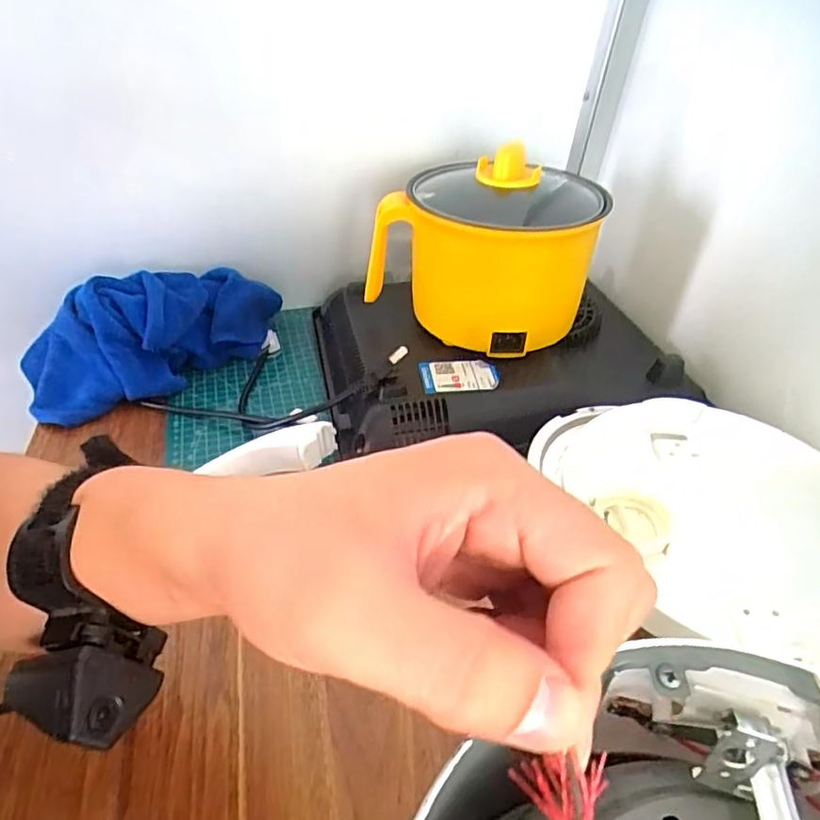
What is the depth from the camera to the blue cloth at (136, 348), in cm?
56.3
